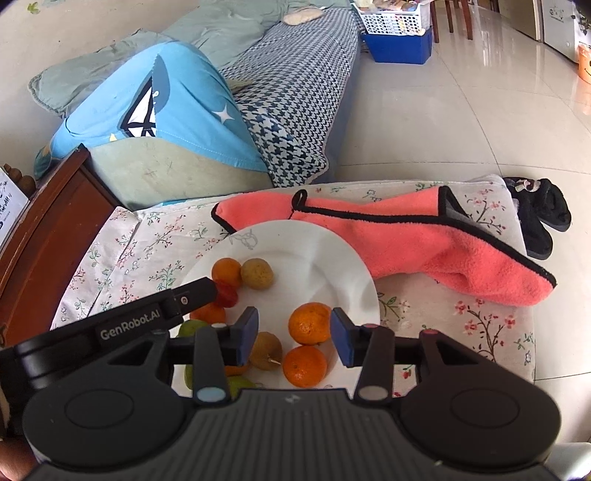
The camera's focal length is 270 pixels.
Is point (475, 311) further away from the camera than point (202, 244)?
a. No
b. Yes
a.

Tell me which of point (438, 356) and point (244, 199) sits nearer to the lens.
a. point (438, 356)
b. point (244, 199)
a.

Give the depth of point (371, 26) relative to the camera.
a. 24.9 inches
b. 43.4 inches
c. 14.3 inches
d. 75.6 inches
b.

What is the distance between the camera and point (225, 64)?
a. 19.4 inches
b. 54.4 inches
c. 11.6 inches
d. 32.5 inches
d.

how far away is point (154, 413) from point (475, 311)
a. 21.8 inches
b. 13.6 inches
c. 8.5 inches
c.

So how far is point (244, 199) from point (438, 356)?
a. 19.8 inches
b. 10.7 inches
b.

does point (154, 413) sit further than 0.96 inches away from the lens
a. Yes
b. No
a.

